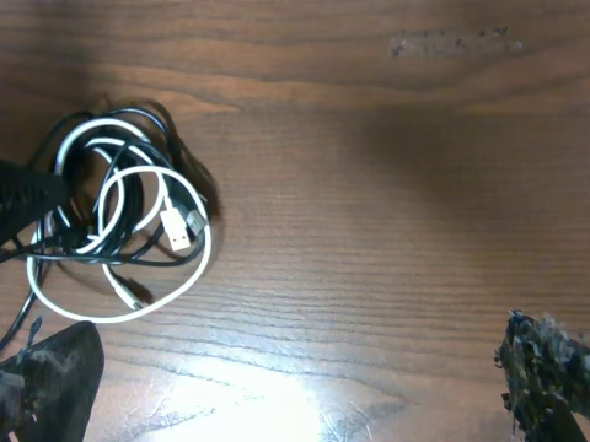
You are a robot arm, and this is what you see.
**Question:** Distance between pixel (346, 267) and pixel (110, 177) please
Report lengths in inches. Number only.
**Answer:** 6.3

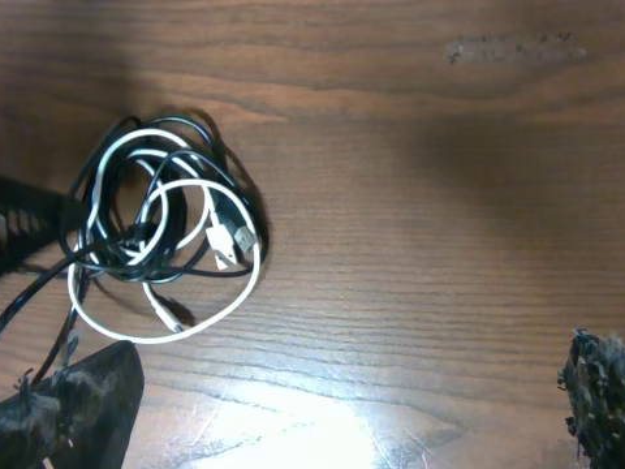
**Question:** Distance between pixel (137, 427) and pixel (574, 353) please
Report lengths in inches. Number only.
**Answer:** 10.3

